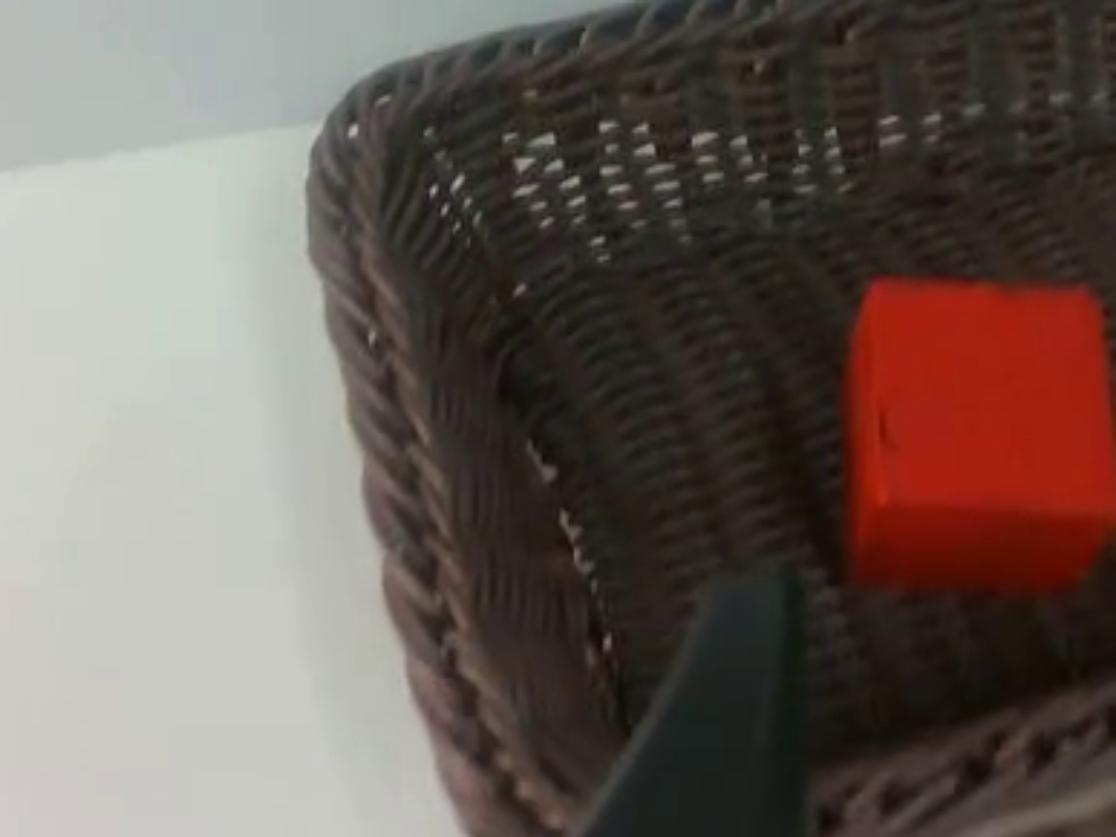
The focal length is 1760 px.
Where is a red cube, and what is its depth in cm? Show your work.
Location: (981, 440)
Endpoints: (983, 284), (983, 590)
Size in the image = 590 - 284 = 306 px
True size ≈ 6.2 cm
Distance = focal length × true size / size in the image = 1760 × 6.2 / 306 = 35.7 cm
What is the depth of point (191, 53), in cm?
43.8
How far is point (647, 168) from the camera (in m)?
0.420
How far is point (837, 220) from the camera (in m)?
0.441
